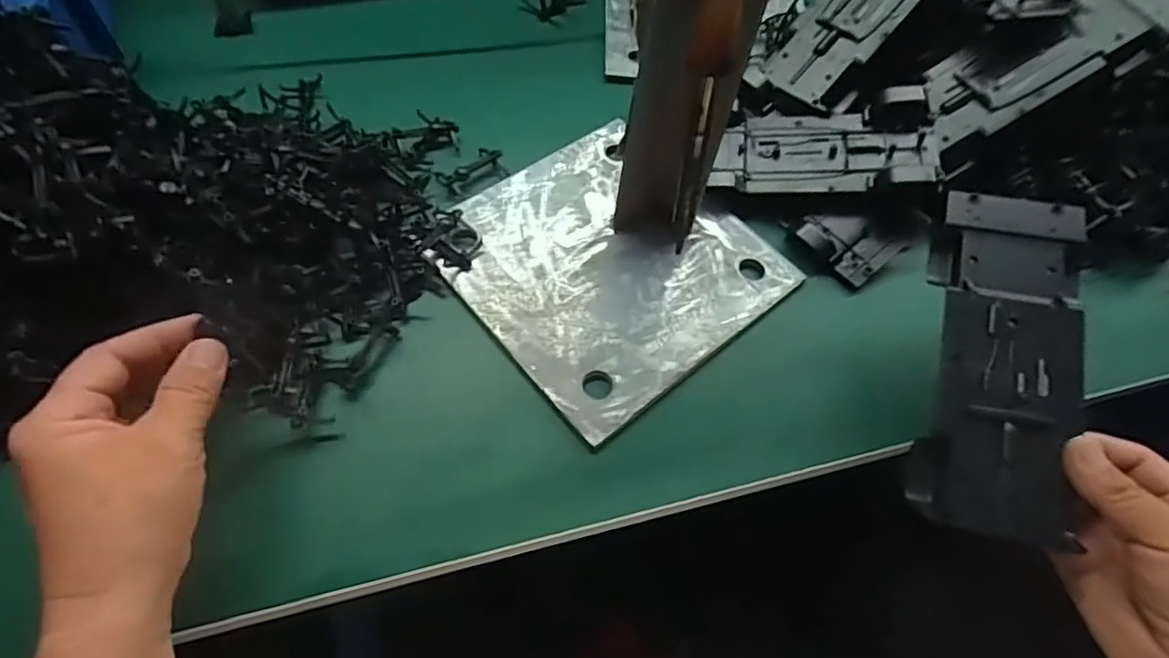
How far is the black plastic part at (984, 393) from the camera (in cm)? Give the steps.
Edge pixels: (1014, 198), (991, 536)
Actual size ~ 18.7 cm
Apparent size = sqrt((1014 - 991)**2 + (536 - 198)**2) = 339 px
Focal length ~ 610 px
Distance = focal length * actual size / apparent size = 610 * 18.7 / 339 = 33.6 cm
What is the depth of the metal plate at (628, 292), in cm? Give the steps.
Edge pixels: (511, 175), (683, 381)
Actual size ~ 18.4 cm
Apparent size = sqrt((683 - 511)**2 + (381 - 175)**2) = 268 px
Distance = focal length * actual size / apparent size = 610 * 18.4 / 268 = 41.9 cm
